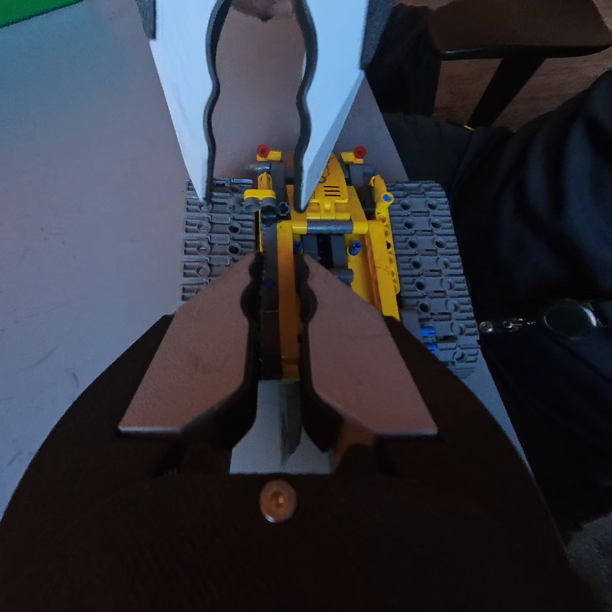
Question: In terms of distance to the camera, which is greater: the point at 97,23 or the point at 22,151?
Answer: The point at 97,23

Question: In terms of distance from the camera, does the point at 209,286 exceed the point at 237,505? Yes or no?
Answer: Yes

Question: The point at 106,307 — depth?
Answer: 185 mm

Question: Tell me the distance between the point at 423,591 and the point at 209,286.
Answer: 89 mm

Question: Which is nearer to the camera, would you say: the point at 423,591 or the point at 590,218?
Answer: The point at 423,591

Question: Estimate the true distance between the point at 106,307 and the point at 237,505.
Answer: 179 mm

